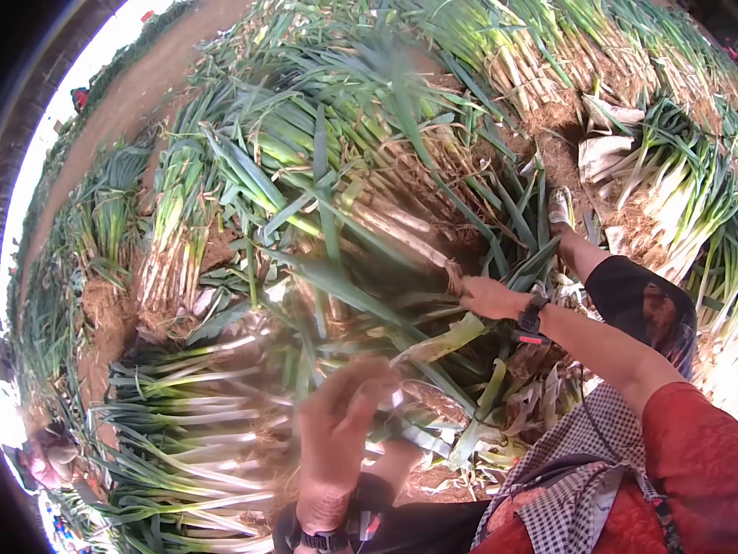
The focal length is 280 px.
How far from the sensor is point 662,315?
0.26m

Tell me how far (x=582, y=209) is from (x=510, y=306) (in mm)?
557

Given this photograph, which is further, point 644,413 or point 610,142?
point 610,142

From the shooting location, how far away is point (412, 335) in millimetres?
532

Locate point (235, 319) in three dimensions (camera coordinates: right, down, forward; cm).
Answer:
(-43.3, 12.7, 83.6)

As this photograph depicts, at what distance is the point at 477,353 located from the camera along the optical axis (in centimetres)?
51.6

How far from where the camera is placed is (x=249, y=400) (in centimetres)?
69.6

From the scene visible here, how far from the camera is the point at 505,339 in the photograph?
513mm

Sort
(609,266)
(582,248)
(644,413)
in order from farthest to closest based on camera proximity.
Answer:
1. (582,248)
2. (609,266)
3. (644,413)

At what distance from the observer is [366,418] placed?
0.22 m

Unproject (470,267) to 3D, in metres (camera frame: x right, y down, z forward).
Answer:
(0.227, -0.022, 0.608)

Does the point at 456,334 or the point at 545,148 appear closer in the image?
the point at 456,334

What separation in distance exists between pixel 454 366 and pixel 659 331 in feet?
1.29

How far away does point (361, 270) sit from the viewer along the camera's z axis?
2.065 ft

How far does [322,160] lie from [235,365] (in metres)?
0.64

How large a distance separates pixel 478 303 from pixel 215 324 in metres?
0.81

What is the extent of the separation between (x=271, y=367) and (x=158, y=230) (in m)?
0.75

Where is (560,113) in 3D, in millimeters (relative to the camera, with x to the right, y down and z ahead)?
(590, -547, 644)

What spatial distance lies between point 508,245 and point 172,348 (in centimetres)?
120.3

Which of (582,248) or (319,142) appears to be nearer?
(582,248)

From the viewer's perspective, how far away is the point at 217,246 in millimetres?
939

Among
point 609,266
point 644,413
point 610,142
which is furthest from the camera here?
point 610,142

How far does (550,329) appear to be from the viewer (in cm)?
34.3
